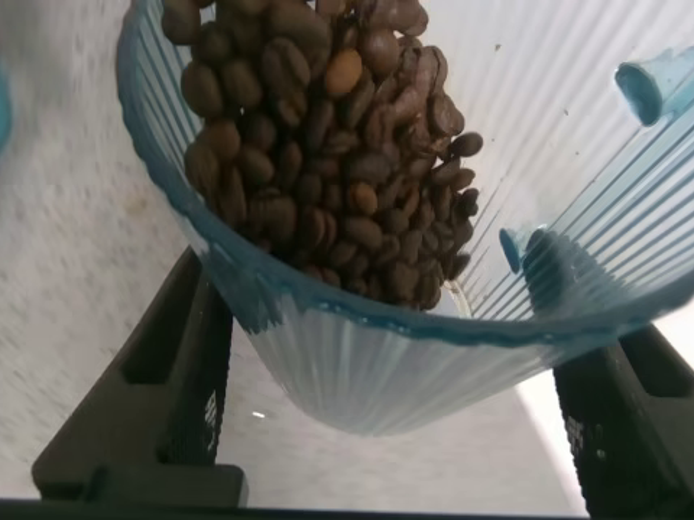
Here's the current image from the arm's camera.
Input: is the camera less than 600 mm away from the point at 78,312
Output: yes
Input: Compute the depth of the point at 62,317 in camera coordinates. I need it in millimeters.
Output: 236 mm
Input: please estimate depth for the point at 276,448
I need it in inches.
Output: 12.8 in
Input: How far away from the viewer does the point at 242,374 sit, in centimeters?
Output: 30.5 cm
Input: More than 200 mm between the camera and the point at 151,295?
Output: yes
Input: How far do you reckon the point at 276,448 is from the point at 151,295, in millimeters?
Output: 141 mm
